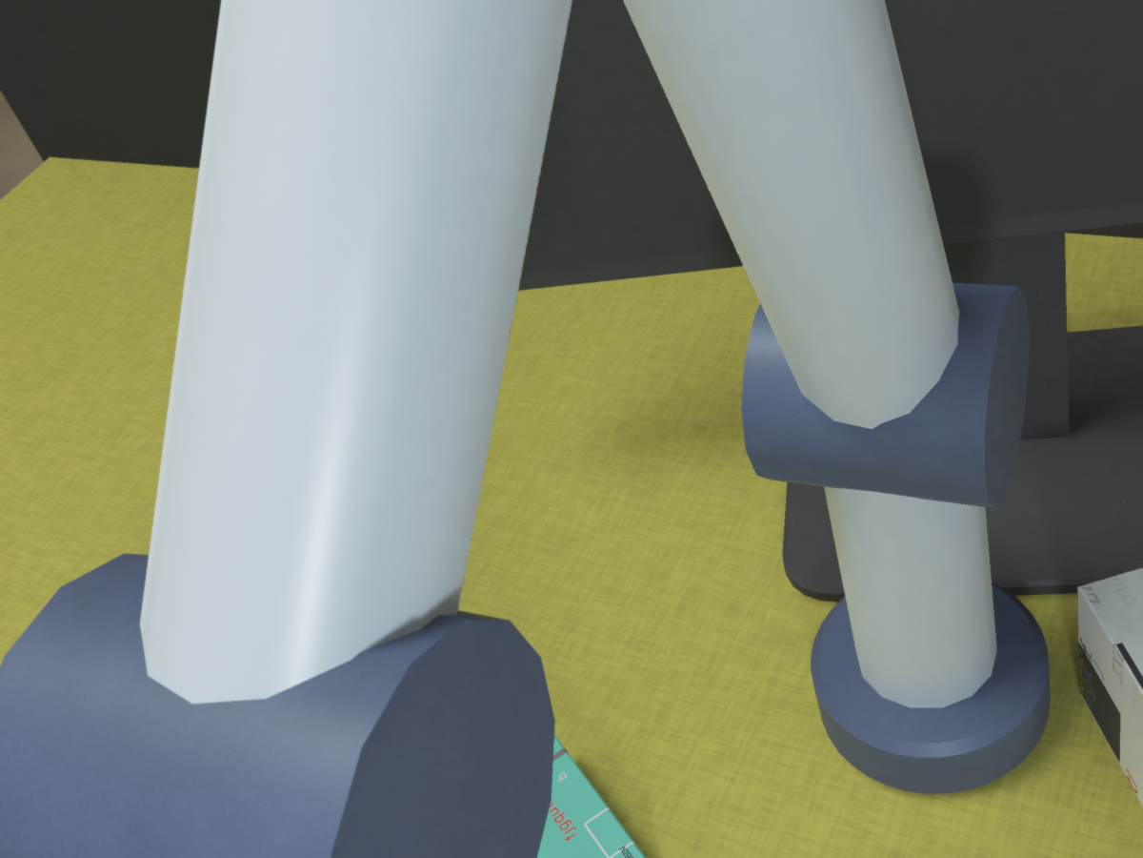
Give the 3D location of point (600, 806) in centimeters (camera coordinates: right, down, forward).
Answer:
(1.2, 15.7, 56.6)

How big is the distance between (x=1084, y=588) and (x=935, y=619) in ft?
0.211

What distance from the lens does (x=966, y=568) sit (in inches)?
19.74

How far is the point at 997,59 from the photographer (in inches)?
20.62

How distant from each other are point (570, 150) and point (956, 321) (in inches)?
8.48

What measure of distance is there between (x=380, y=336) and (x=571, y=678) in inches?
18.12

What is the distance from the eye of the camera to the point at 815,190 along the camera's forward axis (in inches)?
13.33

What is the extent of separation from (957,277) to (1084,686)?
18.4cm

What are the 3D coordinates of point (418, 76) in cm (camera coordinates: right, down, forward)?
(-2.3, -5.3, 20.4)

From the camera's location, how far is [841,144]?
32.8 cm

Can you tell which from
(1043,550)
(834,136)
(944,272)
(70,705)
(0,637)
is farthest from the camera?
(0,637)

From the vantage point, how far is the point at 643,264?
62.2 centimetres

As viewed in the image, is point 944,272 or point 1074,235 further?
point 1074,235

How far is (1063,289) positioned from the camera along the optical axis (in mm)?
606

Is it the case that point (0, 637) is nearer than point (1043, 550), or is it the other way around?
point (1043, 550)

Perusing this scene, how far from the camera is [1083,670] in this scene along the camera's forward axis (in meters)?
0.560

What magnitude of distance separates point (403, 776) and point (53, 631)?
7.5 cm

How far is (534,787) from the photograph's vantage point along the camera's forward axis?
26.7cm

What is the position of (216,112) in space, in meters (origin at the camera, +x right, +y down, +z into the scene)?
(-0.057, -0.051, 0.219)

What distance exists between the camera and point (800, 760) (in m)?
0.589

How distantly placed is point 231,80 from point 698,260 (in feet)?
1.371

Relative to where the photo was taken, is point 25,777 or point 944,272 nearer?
point 25,777

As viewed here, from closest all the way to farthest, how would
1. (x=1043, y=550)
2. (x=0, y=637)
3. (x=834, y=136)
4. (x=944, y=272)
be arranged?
(x=834, y=136), (x=944, y=272), (x=1043, y=550), (x=0, y=637)
